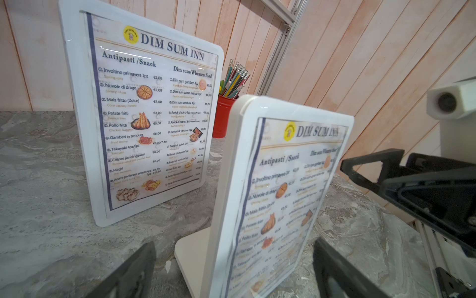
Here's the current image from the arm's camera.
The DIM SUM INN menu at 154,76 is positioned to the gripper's left.
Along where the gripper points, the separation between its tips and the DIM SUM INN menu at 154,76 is 12.9cm.
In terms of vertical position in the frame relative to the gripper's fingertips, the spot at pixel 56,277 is further down.
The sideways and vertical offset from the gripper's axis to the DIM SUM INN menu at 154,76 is 8.4cm left and 7.6cm up.
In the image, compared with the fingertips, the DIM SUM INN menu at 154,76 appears higher.
